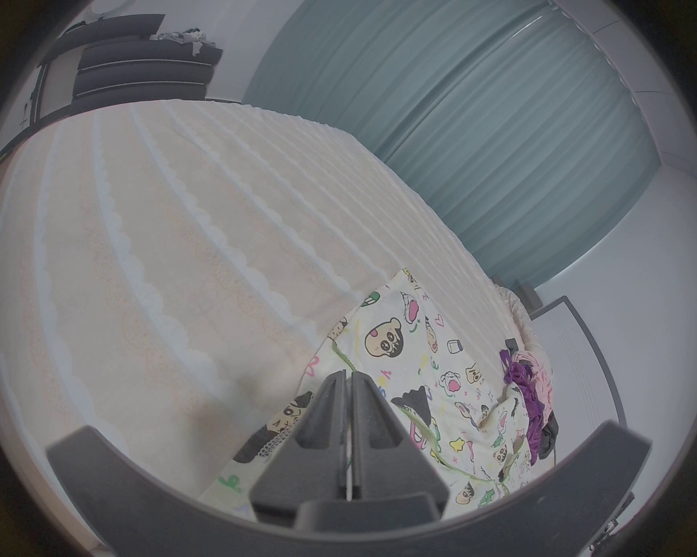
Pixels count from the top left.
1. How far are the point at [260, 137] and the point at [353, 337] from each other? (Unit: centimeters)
The estimated distance from the point at [353, 337] to the point at [260, 137] is 41.5 centimeters.
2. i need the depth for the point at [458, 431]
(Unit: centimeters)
Seen from the camera, the point at [458, 431] lies at a depth of 16.9 centimeters.
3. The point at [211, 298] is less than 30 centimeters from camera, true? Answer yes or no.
Yes.
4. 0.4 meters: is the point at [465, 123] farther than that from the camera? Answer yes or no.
Yes.
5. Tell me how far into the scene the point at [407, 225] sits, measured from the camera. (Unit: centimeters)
Along the camera's viewing axis, the point at [407, 225] is 50.8 centimeters out.
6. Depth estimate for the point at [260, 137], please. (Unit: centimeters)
The camera is separated from the point at [260, 137] by 31.0 centimeters.
